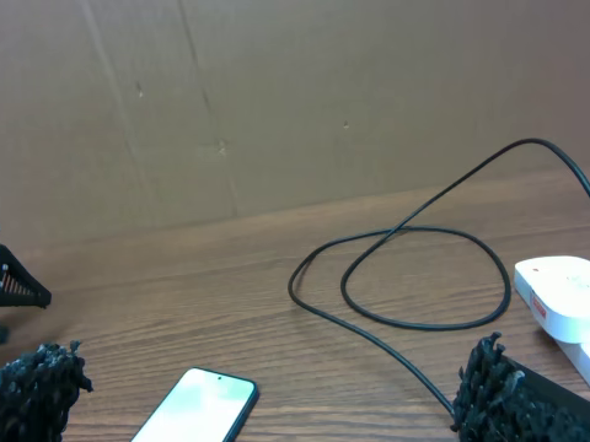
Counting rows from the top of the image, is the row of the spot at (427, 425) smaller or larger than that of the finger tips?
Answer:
The row number is larger for the spot at (427, 425).
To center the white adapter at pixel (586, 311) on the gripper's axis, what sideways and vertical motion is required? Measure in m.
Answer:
You'd move 0.206 metres right and 0.092 metres down.
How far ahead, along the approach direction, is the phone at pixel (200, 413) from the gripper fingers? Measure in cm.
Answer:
15.0 centimetres more.
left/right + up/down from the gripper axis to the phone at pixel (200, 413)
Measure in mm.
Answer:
Move the gripper 58 millimetres left and 199 millimetres down.
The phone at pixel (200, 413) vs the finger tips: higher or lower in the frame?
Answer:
In the frame, the phone at pixel (200, 413) appears lower than the finger tips.
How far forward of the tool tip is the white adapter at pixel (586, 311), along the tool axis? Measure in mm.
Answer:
Around 141 millimetres forward.
